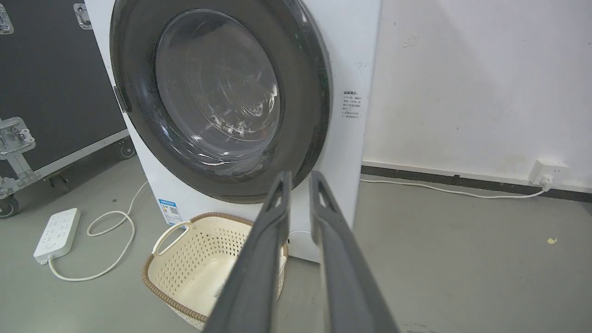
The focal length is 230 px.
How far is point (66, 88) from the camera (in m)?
0.918
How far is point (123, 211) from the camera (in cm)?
89.1
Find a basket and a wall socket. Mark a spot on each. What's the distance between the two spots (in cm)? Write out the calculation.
Basket: pixel (186, 271), depth ≈ 60.8 cm
Wall socket: pixel (541, 168), depth ≈ 79.6 cm
Difference across the image ≈ 124.6 cm
Depth difference = 79.6 − 60.8 = 18.8 cm
Distance = √(difference across the image² + depth difference²) = √(124.6² + 18.8²) = 126.0 cm
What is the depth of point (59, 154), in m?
0.929
